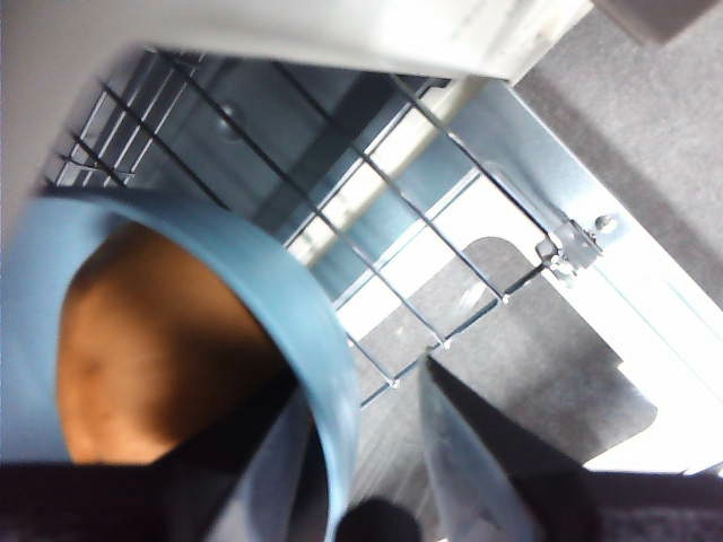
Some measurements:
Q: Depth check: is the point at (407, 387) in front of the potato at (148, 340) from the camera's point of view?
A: No.
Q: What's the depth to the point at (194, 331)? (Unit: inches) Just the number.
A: 4.3
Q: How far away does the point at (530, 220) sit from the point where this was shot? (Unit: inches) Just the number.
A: 7.2
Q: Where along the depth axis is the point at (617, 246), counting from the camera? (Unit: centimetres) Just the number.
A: 19.6
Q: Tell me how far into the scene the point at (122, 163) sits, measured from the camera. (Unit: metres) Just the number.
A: 0.246
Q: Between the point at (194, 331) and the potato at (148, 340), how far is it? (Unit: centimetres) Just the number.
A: 1.0
